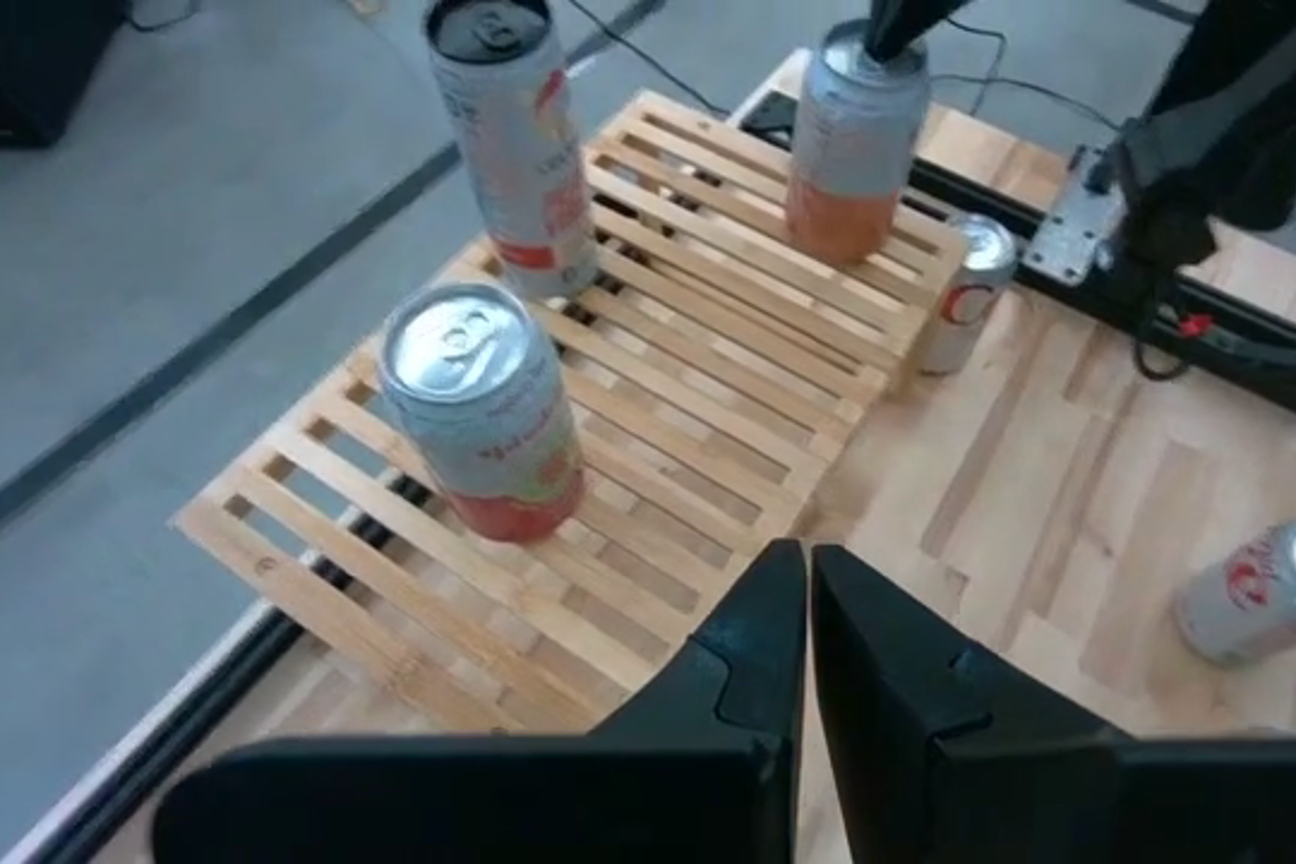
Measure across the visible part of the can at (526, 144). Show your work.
True span: about 5.2 cm
Endpoints: (463, 156), (577, 135)
Span in pixels = sqrt((577 - 463)^2 + (156 - 135)^2) = 116 px
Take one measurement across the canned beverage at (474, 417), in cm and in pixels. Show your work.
True span: about 5.9 cm
Endpoints: (415, 445), (561, 378)
Span in pixels = sqrt((561 - 415)^2 + (445 - 378)^2) = 161 px
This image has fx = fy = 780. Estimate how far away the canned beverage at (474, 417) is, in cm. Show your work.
Distance from the camera = focal length * true span / span in pixels = 780 * 5.9 / 161 = 28.6 cm
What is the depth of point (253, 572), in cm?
36.0
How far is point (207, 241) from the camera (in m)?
1.766
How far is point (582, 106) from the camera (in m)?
2.072
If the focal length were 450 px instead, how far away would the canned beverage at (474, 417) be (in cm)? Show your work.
Distance from the camera = focal length * true span / span in pixels = 450 * 5.9 / 161 = 16.5 cm
